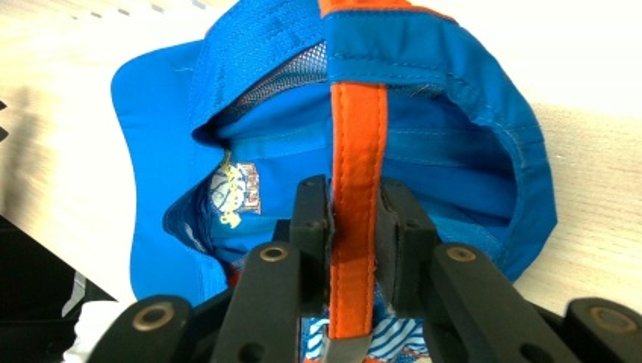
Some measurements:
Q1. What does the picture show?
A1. A black gripper holds an orange strip on a blue fabric item that looks like a cap, above a pale wood-look surface.

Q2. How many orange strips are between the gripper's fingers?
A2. Just one.

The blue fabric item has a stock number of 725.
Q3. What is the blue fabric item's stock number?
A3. The blue fabric item's stock number is 725.

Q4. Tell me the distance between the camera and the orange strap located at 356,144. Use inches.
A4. 3.3in

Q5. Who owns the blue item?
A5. Can't tell from the photo.

